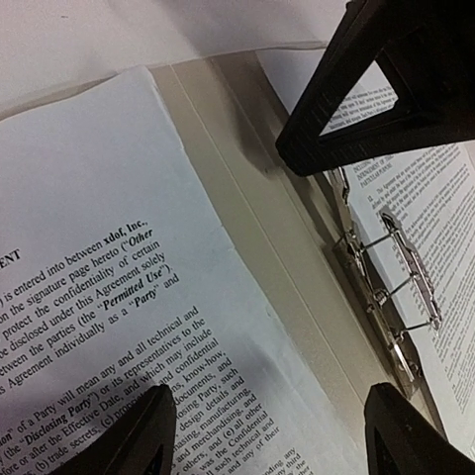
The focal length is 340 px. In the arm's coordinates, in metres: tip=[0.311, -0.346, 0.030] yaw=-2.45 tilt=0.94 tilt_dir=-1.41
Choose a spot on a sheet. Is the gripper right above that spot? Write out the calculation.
Sheet: pixel (108, 286)
Where the gripper would land: (234, 396)
Gap right in the image ≈ -0.047 m
Gap up in the image ≈ 0.035 m
Image right, in the arm's axes = (cos(yaw), sin(yaw)) = (cos(-2.45), sin(-2.45)) = (-0.770, -0.638)
Image up, in the arm's axes = (-sin(yaw), cos(yaw)) = (0.638, -0.770)
Move = gap right × image right + gap up × image up = -0.047 × (-0.770, -0.638) + 0.035 × (0.638, -0.770) = (0.059, 0.003) m
Goal = tip + move = (0.311, -0.346) + (0.059, 0.003) = (0.370, -0.343) m
Distance to move = √(0.059² + 0.003²) = 0.059 m
Lined up (within 0.02 m)? 0.059 ≥ 0.02, so no
